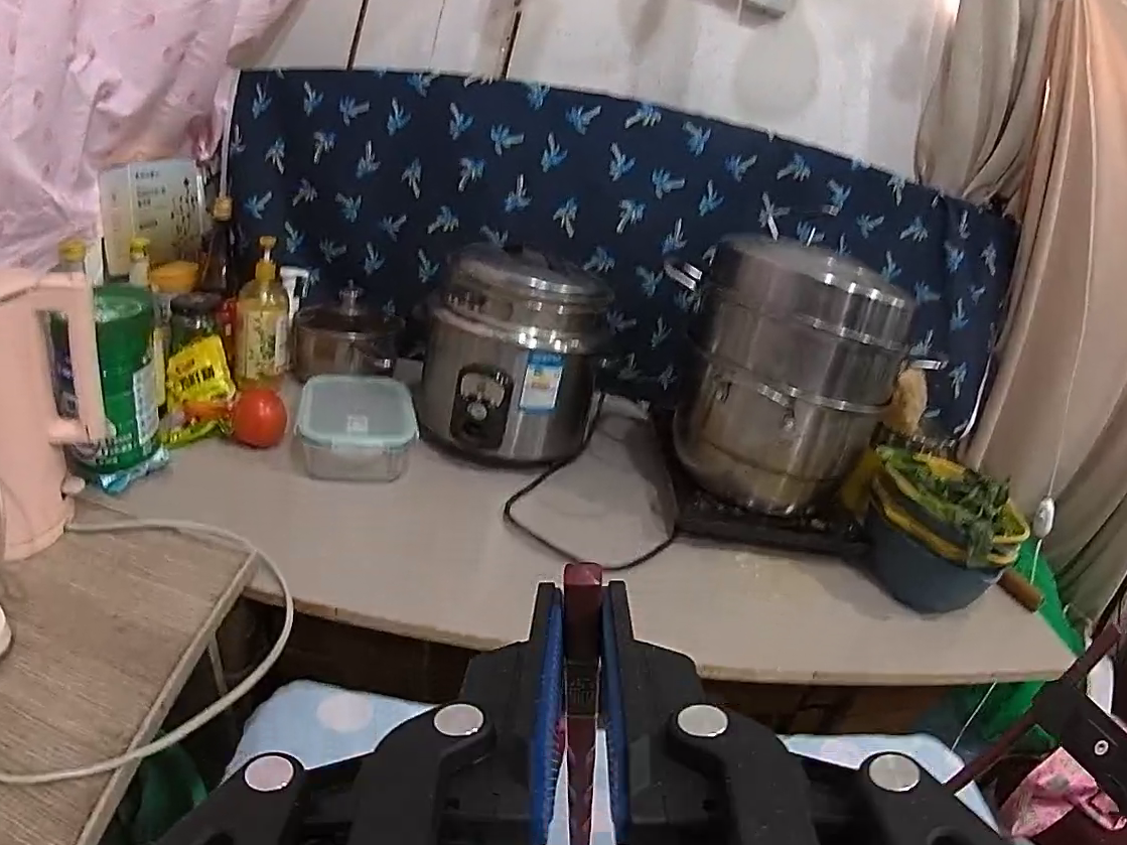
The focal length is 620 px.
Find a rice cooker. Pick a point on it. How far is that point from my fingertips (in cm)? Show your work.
Where the fingertips would meet: at (580, 599), depth ≈ 13.1 cm
Rice cooker: at (513, 365), depth ≈ 74.8 cm
Forward = object depth − fingertip depth = 74.8 − 13.1 = 61.7 cm
Right of the fingertips ≈ -8.3 cm
Down from the fingertips ≈ -12.3 cm
Distance = √(forward² + right² + down²) = √(61.7² + (-8.3)² + (-12.3)²) = 63.5 cm
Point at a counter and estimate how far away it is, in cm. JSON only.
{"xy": [417, 551], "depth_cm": 62.4}
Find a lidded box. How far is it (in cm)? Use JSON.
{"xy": [355, 427], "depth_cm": 69.8}
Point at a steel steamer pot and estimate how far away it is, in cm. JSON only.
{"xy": [791, 375], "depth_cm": 68.1}
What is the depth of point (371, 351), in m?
0.90
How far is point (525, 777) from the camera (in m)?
0.07
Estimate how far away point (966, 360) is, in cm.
95.1
